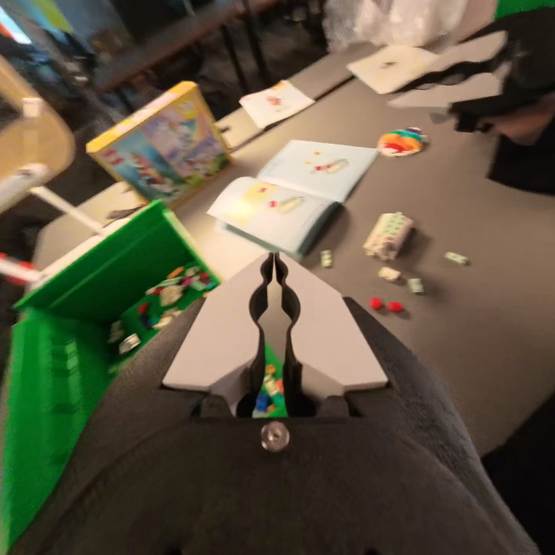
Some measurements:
Looking at pixel <485, 61> and pixel <309, 182>, the one further back is pixel <309, 182>.
The distance between the lens and pixel <202, 82> is 109 inches.
The z-distance from the camera to pixel <444, 347> is 8 inches.
Going straight from pixel <444, 347> to pixel <485, 61> covers 12 inches.
